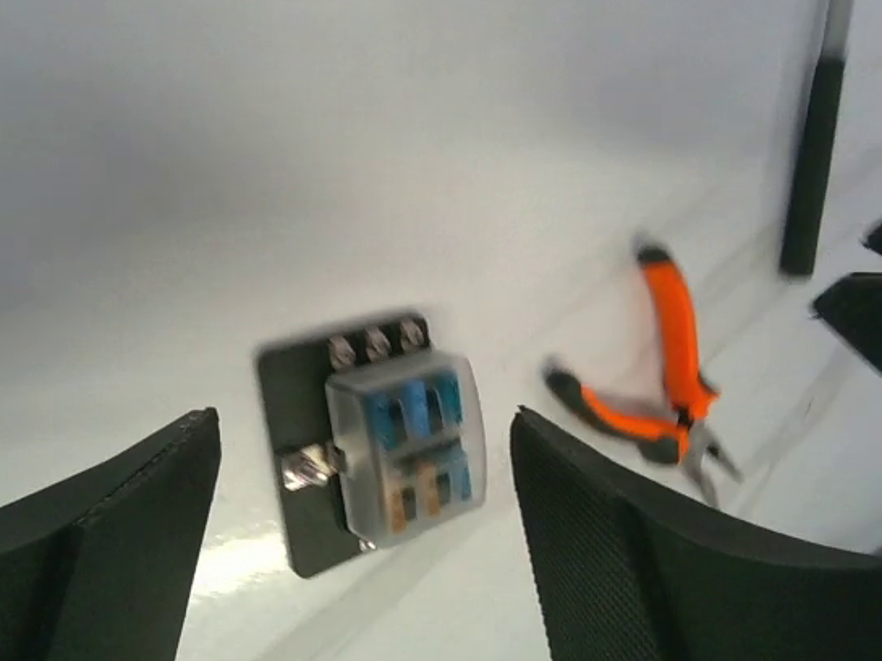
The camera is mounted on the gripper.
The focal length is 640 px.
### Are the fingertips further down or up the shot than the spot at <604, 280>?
Down.

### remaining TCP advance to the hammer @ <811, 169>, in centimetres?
23.7 cm.

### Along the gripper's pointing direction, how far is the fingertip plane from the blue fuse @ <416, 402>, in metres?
0.044 m.

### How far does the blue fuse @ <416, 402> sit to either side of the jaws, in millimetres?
Right: 24 mm.

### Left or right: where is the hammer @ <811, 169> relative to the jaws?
Right.

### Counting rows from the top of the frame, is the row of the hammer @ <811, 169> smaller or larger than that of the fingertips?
Smaller.

